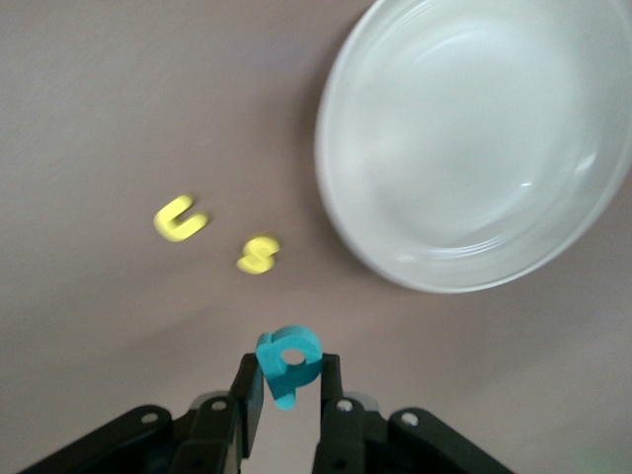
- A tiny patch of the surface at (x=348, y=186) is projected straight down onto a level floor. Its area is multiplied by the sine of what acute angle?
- 47°.
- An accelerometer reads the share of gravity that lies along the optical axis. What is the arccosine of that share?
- 23°.
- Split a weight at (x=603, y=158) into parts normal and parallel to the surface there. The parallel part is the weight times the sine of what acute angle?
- 46°.
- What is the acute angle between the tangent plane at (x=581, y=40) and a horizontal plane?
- 32°.
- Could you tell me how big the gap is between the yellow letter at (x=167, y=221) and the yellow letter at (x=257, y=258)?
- 28mm.
